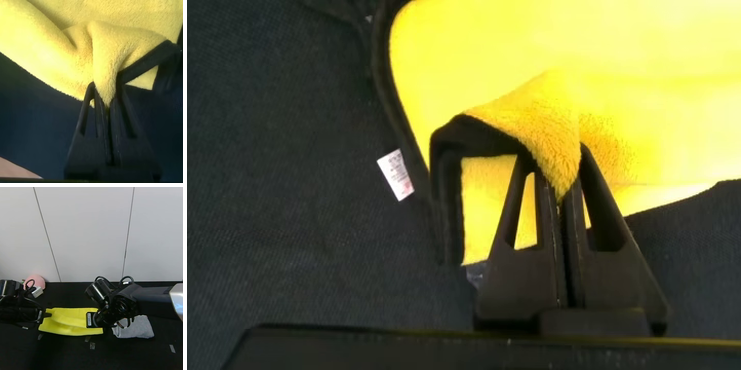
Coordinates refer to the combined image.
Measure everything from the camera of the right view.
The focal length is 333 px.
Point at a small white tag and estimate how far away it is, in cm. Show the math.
Location: (395, 173)
Edges: (387, 154), (408, 195)
Size in the image = sqrt((408 - 387)^2 + (195 - 154)^2) = 46 px
Physical size: about 2.4 cm
Depth = focal length * physical size / size in the image = 333 * 2.4 / 46 = 17.4 cm
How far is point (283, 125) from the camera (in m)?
0.161
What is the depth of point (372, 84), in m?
0.169
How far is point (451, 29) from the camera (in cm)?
17.2
